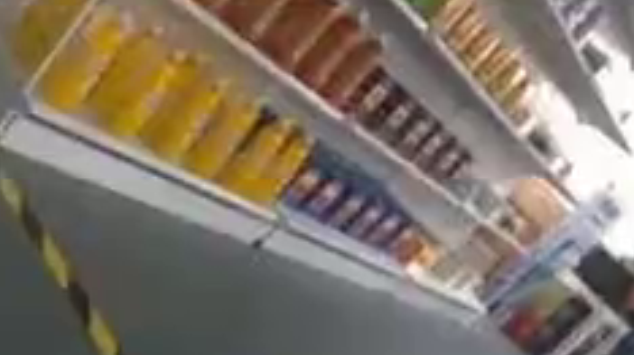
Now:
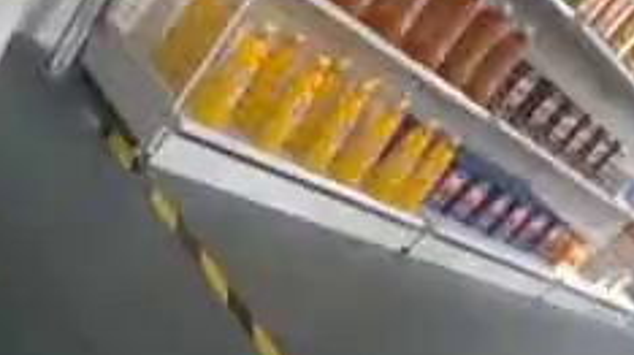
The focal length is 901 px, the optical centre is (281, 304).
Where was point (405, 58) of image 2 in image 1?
[261, 57]
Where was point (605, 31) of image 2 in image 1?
[457, 44]
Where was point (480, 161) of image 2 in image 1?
[335, 161]
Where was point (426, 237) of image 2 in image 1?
[279, 231]
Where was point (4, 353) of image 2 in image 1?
out of view
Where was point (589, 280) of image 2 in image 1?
[438, 279]
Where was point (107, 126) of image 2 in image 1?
out of view
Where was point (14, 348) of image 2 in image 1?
out of view
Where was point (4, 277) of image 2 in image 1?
out of view
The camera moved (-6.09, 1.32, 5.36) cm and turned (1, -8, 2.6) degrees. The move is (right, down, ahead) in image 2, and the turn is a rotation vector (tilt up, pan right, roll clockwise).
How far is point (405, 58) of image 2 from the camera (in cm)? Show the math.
In image 1: (261, 57)
Lens distortion: small
With the camera's turn undone = (261, 57) rotated by (-1, 8, -2.6) degrees = (376, 71)
Shift in x = 376 − 405 = -29 px
Pixels from centre = 376 − 281 = 95 px
Depth = (focal length × move right − pixels from centre × move ahead) / shift = (901 × (-6.09) − 95 × 5.36) / (-29) = (-5487.09 − 509.2) / (-29) = -5996.29 / (-29) = 206.8 cm
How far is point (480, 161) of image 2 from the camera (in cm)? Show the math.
In image 1: (335, 161)
Lens distortion: small
With the camera's turn undone = (335, 161) rotated by (-1, 8, -2.6) degrees = (456, 169)
Shift in x = 456 − 480 = -24 px
Pixels from centre = 456 − 281 = 175 px
Depth = (focal length × move right − pixels from centre × move ahead) / shift = (901 × (-6.09) − 175 × 5.36) / (-24) = (-5487.09 − 938) / (-24) = -6425.09 / (-24) = 267.7 cm
